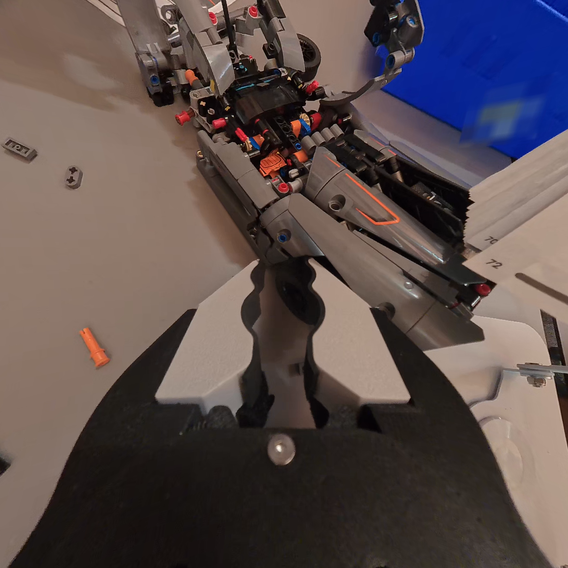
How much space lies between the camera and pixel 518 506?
17.8 cm

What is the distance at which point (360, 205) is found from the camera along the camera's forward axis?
0.122 meters

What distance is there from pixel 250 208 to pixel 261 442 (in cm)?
13.0

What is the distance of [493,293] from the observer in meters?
0.235

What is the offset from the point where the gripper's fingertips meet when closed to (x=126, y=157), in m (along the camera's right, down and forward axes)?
(-0.118, -0.080, 0.026)

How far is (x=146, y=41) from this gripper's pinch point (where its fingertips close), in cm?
17.6

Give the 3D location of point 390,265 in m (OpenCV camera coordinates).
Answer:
(0.050, -0.009, 0.111)

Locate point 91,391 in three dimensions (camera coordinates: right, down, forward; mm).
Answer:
(-113, 63, 140)

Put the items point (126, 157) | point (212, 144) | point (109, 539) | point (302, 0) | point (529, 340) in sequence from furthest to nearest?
point (302, 0)
point (529, 340)
point (126, 157)
point (212, 144)
point (109, 539)

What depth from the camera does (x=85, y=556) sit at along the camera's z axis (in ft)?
0.120

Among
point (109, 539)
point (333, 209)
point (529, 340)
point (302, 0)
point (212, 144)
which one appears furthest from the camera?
point (302, 0)

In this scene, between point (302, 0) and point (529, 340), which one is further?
point (302, 0)

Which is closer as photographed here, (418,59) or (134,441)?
(134,441)

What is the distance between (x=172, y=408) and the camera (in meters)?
0.060

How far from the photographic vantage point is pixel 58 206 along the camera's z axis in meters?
0.159

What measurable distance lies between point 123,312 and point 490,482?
181mm

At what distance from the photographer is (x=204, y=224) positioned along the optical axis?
18.1cm

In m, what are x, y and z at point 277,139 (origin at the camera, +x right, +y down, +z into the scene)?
(-0.004, -0.092, 0.152)

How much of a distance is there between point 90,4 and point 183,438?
0.337 metres

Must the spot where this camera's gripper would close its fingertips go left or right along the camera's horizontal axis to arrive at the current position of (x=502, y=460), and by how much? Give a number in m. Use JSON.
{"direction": "right", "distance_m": 0.167}

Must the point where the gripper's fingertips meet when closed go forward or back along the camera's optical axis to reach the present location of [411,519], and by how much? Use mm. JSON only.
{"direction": "back", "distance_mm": 112}

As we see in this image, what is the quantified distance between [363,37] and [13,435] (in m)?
0.466

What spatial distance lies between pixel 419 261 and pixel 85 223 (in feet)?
0.676

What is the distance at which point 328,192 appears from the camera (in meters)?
0.128

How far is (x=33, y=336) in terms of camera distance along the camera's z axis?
14.0 centimetres

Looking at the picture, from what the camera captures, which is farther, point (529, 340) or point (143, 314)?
point (529, 340)

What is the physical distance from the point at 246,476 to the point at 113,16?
1.105 ft
